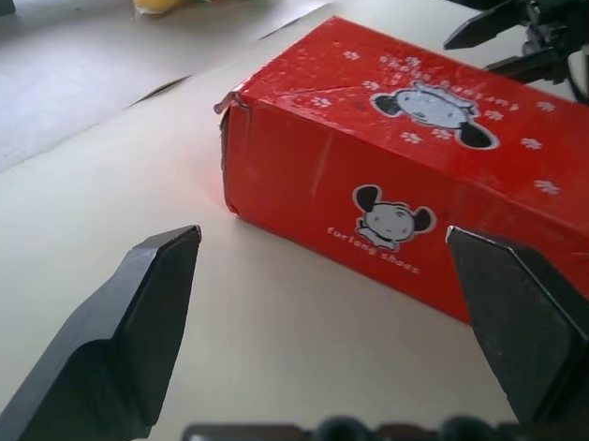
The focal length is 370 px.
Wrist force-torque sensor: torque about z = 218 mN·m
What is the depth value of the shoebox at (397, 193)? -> About 18.1 cm
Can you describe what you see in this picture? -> A red box decorated with cartoon dogs and white paw prints sits on a pale surface, with dark gripper fingers at the edges of the view.
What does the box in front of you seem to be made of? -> Cardboard
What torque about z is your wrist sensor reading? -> 218 mN·m
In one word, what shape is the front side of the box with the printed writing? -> Rectangular
